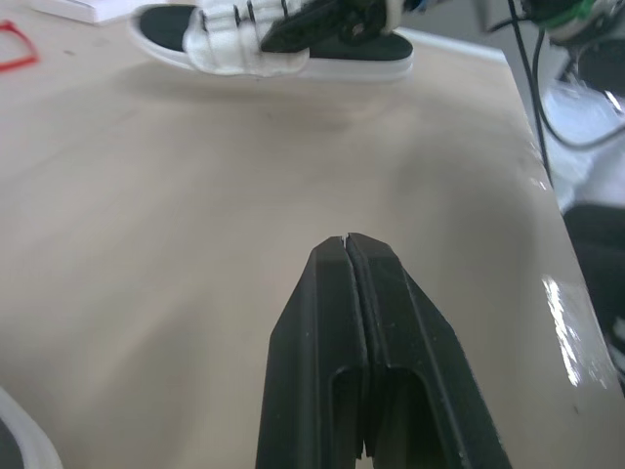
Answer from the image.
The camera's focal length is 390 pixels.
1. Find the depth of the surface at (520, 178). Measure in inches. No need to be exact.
15 inches.
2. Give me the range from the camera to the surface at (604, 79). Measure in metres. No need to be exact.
0.38 metres.
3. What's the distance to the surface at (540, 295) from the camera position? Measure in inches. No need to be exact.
10 inches.
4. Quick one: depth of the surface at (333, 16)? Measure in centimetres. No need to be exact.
30 centimetres.
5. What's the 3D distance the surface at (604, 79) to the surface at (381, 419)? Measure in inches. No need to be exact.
18 inches.
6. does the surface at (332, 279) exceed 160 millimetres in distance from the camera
No.
